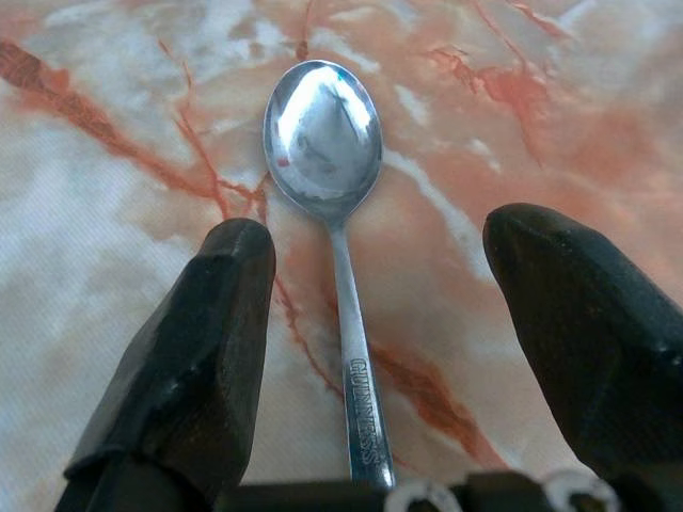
[INFO] the spoon @ (326, 140) distance from lens: 141 mm.
[INFO] lens-to-point (339, 36) distance: 195 mm.
[INFO] depth reading for point (75, 187): 152 mm.
